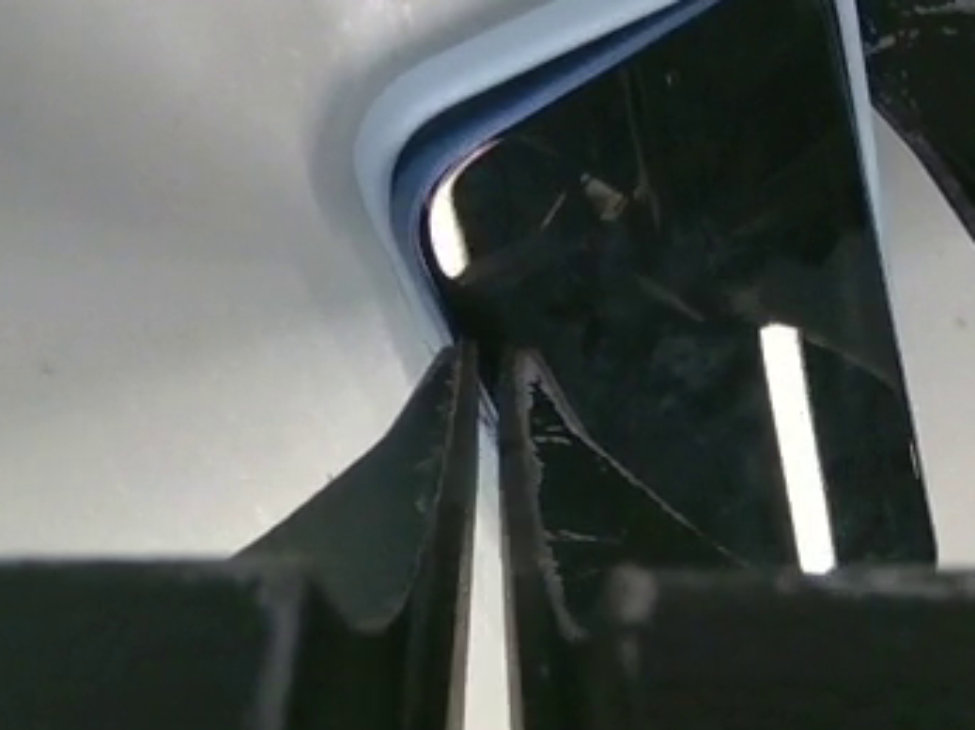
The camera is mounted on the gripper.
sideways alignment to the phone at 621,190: right 2 centimeters
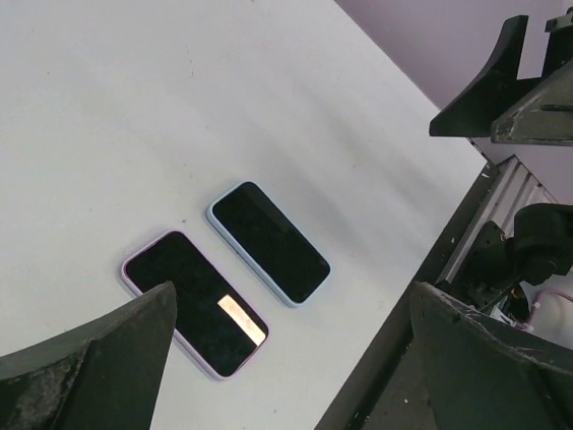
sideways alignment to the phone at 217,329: left 8 centimeters
